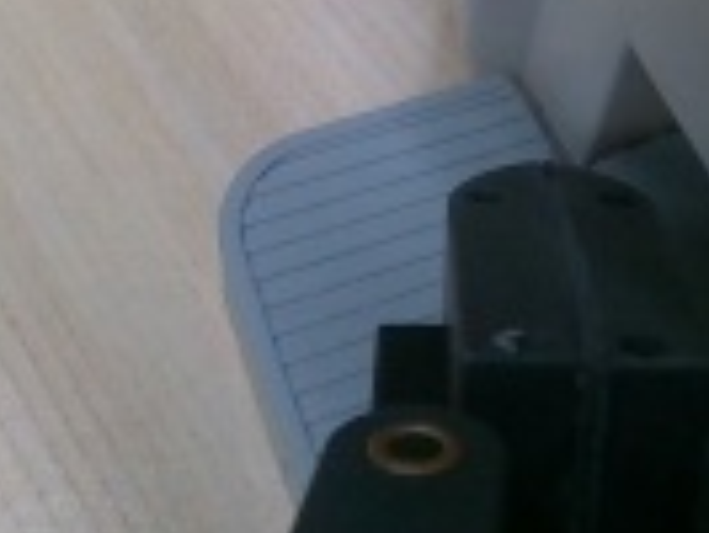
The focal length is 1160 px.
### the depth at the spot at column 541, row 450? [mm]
~74mm

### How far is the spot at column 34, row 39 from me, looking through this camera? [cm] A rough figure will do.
~14cm

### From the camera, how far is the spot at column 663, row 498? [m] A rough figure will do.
~0.07m

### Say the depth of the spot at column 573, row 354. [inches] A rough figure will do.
~3in

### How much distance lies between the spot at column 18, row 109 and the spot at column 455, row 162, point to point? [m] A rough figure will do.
~0.06m

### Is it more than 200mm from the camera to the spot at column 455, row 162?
No

